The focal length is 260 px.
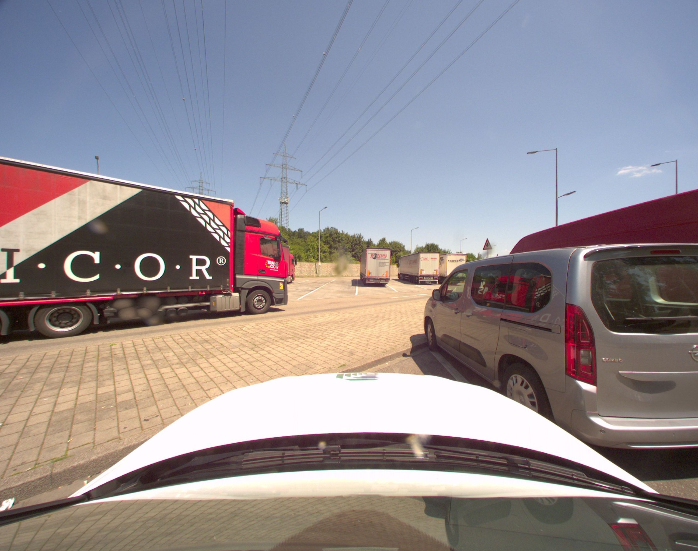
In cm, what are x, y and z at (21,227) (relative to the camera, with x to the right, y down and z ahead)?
(-733, -102, 577)

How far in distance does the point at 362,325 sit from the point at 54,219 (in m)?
7.74

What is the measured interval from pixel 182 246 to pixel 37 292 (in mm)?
3103

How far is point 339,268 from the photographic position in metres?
52.7

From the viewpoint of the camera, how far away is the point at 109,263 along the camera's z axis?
6803 mm

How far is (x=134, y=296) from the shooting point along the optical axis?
7.74 meters

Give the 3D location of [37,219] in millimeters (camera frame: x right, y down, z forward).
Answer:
(-7180, -1219, 5929)

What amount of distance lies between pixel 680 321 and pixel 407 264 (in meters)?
37.5

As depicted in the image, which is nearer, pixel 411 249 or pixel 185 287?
pixel 185 287

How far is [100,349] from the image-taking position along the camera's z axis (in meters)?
4.75

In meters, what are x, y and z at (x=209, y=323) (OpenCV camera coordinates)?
(-4.43, 1.49, 8.04)

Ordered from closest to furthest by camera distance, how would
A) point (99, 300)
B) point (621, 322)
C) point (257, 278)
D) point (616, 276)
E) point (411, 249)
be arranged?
point (621, 322) → point (616, 276) → point (99, 300) → point (257, 278) → point (411, 249)

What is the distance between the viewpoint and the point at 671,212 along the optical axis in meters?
3.33

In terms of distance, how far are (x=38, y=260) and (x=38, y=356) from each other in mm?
2978

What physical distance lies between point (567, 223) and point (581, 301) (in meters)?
4.16

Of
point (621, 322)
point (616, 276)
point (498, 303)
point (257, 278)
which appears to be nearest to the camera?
point (621, 322)

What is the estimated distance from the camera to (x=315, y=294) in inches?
745

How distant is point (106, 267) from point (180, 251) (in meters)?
1.72

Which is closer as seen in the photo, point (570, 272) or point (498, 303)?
point (570, 272)

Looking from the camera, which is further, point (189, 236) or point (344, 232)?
point (344, 232)

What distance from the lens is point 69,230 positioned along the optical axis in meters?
6.30

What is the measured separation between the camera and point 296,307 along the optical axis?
11867 millimetres

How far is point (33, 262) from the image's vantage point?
5858mm
